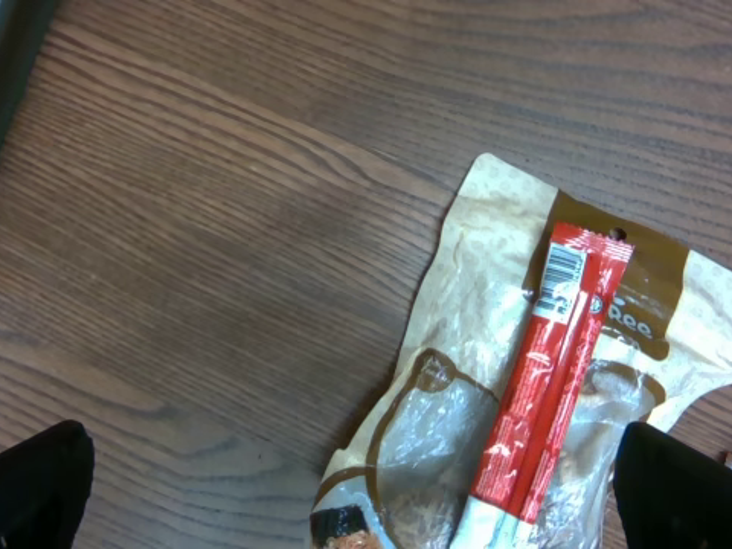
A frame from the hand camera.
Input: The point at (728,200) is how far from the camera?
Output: 25.1 centimeters
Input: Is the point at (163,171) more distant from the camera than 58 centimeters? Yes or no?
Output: No
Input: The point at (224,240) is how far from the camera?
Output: 25.6 centimeters
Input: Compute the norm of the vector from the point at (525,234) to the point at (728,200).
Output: 10.8 centimeters
